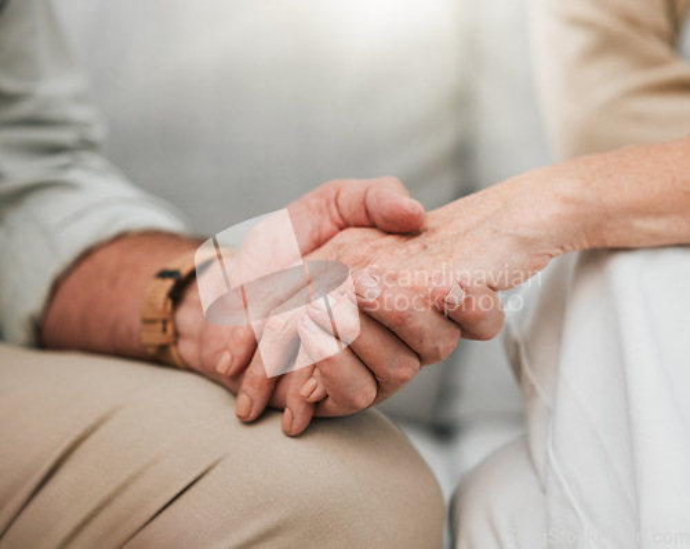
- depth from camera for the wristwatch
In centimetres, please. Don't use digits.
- Forty-three centimetres
